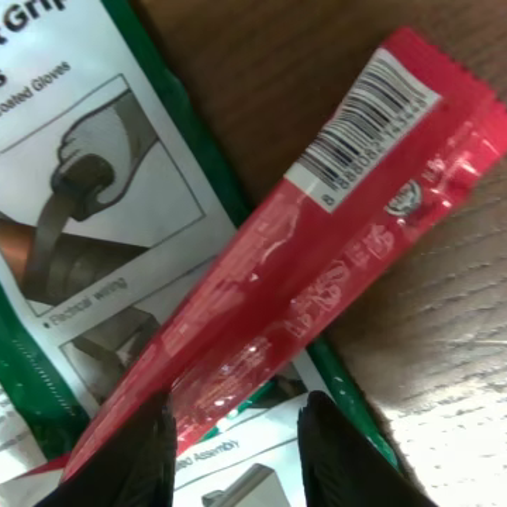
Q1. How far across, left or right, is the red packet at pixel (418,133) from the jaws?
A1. 3.4 centimeters right

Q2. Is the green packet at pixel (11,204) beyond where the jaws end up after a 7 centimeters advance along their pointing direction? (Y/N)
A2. N

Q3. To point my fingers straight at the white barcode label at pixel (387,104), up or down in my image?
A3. up

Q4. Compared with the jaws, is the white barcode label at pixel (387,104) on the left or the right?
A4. right

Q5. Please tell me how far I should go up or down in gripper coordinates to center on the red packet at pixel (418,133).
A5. 5.6 centimeters up

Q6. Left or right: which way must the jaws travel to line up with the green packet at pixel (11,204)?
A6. left

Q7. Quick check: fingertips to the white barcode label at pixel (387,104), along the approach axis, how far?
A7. around 1.5 centimeters

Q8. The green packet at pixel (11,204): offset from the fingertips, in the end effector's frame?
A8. 5.3 centimeters left, 3.4 centimeters up, 3.5 centimeters forward

